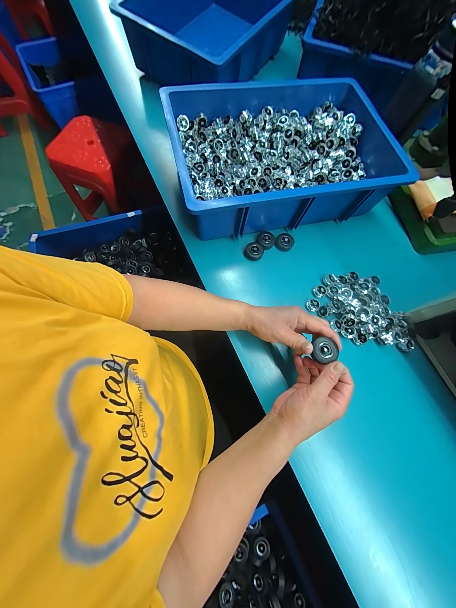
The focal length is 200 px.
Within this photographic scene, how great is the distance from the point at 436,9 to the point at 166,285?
96.5 centimetres

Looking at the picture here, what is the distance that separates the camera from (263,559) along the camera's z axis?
17.52 inches

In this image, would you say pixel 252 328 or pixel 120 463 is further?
pixel 252 328

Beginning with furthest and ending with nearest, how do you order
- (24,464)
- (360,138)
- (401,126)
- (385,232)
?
(385,232), (360,138), (401,126), (24,464)

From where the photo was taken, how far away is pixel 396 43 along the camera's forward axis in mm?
532

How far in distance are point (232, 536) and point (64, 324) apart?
298 mm

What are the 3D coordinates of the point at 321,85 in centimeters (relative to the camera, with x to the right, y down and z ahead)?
(22.6, -52.6, 48.9)

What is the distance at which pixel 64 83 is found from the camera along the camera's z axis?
128.2cm

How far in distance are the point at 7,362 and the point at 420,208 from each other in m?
0.72

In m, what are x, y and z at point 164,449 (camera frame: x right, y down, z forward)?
(-0.066, 0.152, 0.212)

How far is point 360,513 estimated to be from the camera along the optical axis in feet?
1.01

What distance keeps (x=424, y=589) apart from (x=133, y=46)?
4.262 feet

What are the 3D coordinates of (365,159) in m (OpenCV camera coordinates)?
(0.332, -0.350, 0.490)

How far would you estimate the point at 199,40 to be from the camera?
30.42 inches

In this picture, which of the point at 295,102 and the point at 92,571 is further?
the point at 295,102

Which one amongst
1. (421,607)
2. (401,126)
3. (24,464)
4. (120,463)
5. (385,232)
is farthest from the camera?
(385,232)

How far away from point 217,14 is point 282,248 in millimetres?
993

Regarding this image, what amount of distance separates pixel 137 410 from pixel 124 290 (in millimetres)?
159

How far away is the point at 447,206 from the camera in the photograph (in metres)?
0.42

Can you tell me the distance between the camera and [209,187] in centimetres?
42.4

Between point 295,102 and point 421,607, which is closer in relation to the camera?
point 421,607

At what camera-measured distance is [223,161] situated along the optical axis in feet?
1.49

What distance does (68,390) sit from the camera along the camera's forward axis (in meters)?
0.16
